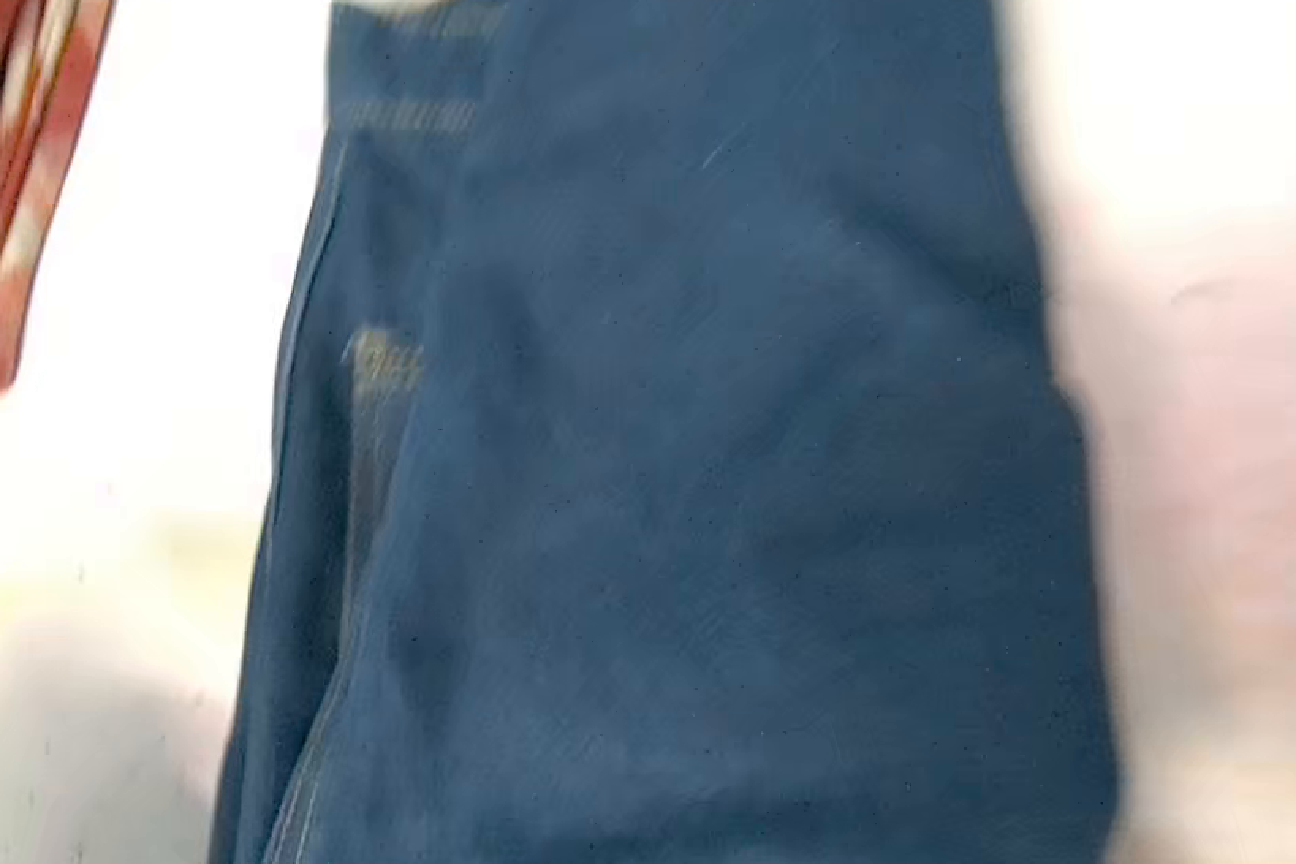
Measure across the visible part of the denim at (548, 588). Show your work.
Actual span ≈ 20.8 cm
Opposite edges: (249, 625), (1088, 522)
Span in pixels = √((1088 - 249)² + (625 - 522)²) = 845 px
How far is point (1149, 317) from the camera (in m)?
0.242
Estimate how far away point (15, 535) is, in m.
0.400
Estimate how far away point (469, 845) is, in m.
0.236
